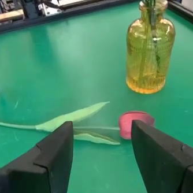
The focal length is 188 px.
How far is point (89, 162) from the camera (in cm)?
23.1
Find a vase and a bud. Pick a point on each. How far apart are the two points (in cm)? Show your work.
Vase: pixel (150, 50), depth ≈ 24.1 cm
Bud: pixel (126, 121), depth ≈ 23.2 cm
Offset in the image plane ≈ 9.7 cm
Depth offset = 24.1 - 23.2 = 0.9 cm
Straight-line distance = √(offset in the image plane² + depth offset²) = √(9.7² + 0.9²) = 9.7 cm
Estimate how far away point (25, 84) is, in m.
0.361
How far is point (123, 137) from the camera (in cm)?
23.7
